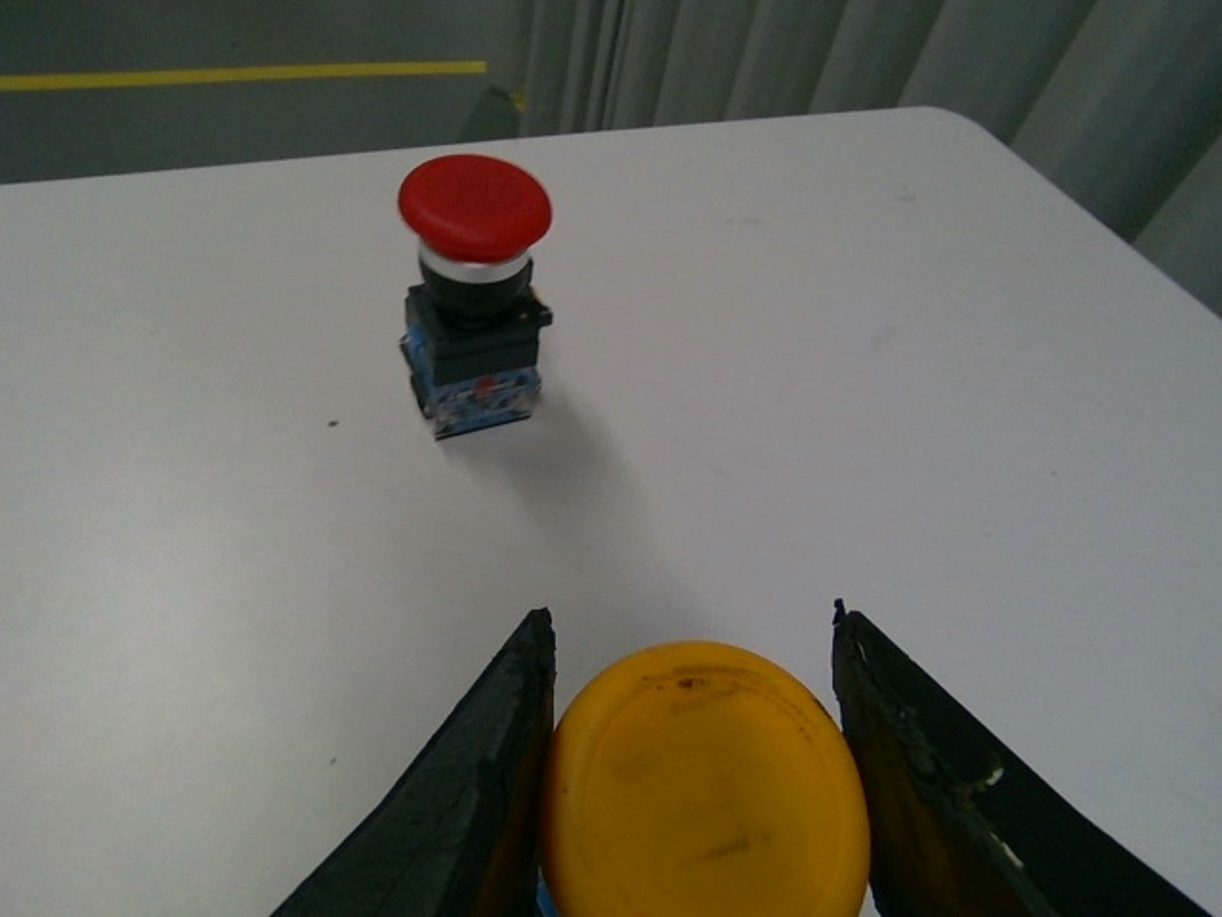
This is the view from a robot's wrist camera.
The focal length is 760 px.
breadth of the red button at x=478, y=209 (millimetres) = 37
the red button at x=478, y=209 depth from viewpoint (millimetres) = 186
